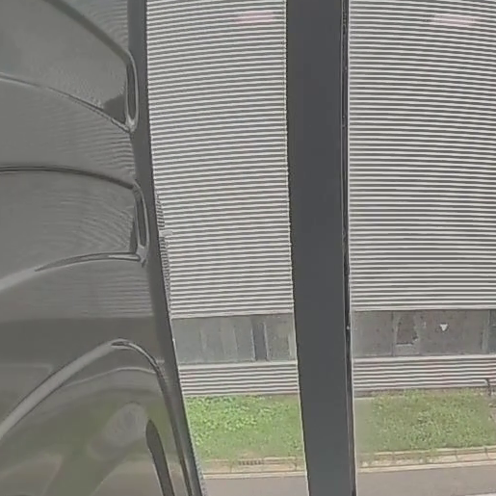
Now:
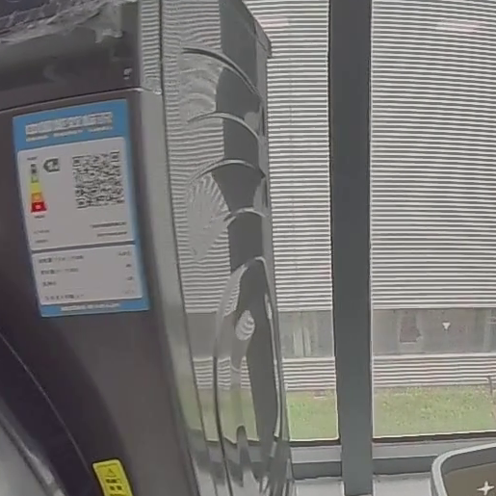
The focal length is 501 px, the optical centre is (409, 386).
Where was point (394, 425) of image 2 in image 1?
[383, 491]
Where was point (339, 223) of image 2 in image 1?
[300, 245]
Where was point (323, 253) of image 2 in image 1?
[283, 282]
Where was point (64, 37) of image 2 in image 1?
out of view
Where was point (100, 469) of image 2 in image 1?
out of view
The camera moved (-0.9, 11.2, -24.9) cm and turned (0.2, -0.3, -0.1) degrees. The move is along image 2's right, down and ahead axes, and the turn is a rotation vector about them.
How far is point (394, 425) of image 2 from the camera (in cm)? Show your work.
Match in image 1: (383, 491)
Lens distortion: small
With the camera's turn undone = (383, 491) rotated by (-0.2, 0.3, 0.1) degrees = (385, 493)
Shift in y = 493 - 425 = 68 px
Pixels from centre = 493 - 386 = 107 px
Depth = (focal length * move down - pixels from centre * move ahead) / shift = (501 * 11.2 - 107 * (-24.9)) / 68 = (5611.2 - (-2664.3)) / 68 = 8275.5 / 68 = 121.7 cm
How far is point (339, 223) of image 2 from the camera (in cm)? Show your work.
Match in image 1: (300, 245)
Lens distortion: small
With the camera's turn undone = (300, 245) rotated by (-0.2, 0.3, 0.1) degrees = (303, 247)
Shift in x = 303 - 339 = -36 px
Pixels from centre = 303 - 409 = -106 px
Depth = (focal length * move right - pixels from centre * move ahead) / shift = (501 * (-0.9) - (-106) * (-24.9)) / (-36) = (-450.9 - 2639.4) / (-36) = -3090.3 / (-36) = 85.8 cm
